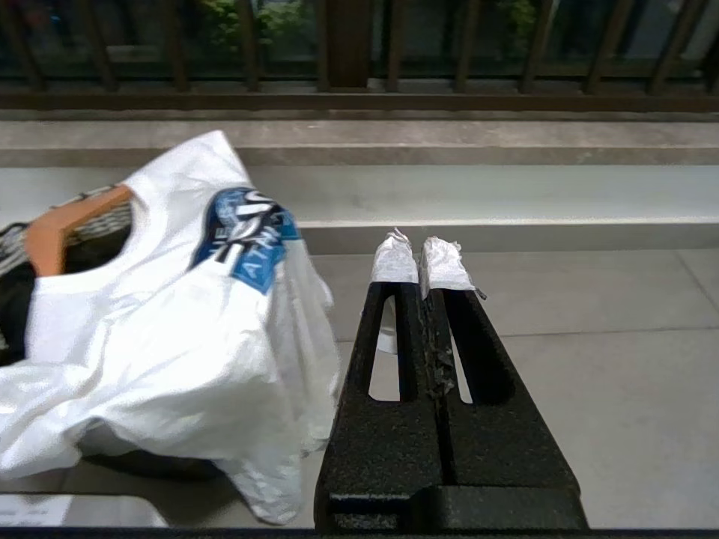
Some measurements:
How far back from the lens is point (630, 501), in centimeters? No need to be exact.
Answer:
~68 cm.
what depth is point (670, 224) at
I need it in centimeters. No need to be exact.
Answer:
~98 cm.
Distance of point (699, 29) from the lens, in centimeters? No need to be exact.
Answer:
~87 cm.
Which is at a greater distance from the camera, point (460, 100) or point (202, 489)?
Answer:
Point (460, 100).
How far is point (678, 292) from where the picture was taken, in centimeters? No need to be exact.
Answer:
~94 cm.
